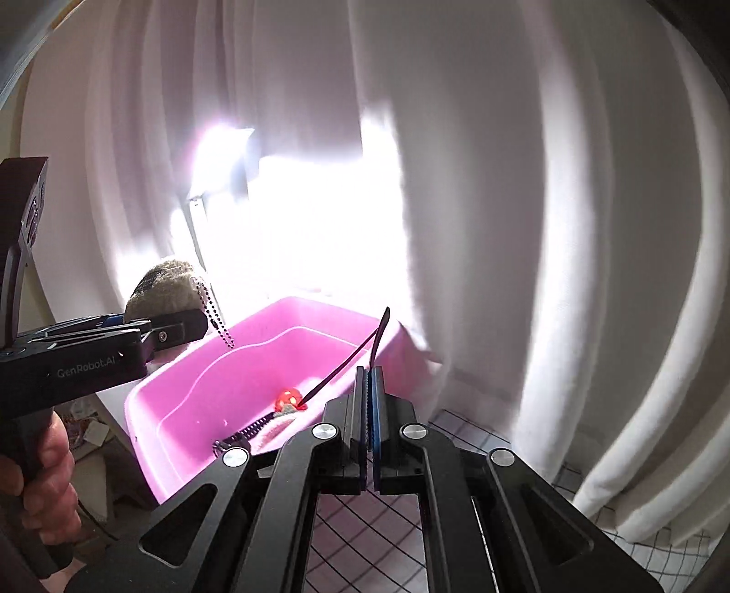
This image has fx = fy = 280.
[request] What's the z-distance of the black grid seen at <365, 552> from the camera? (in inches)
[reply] 9.9 inches
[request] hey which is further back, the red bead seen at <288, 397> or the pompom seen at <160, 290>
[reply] The red bead
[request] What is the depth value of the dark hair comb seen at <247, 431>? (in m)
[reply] 0.426 meters
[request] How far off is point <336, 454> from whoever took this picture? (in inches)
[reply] 2.9 inches
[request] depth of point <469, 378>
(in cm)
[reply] 40.0 centimeters
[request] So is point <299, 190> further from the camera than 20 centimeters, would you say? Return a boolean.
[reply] True
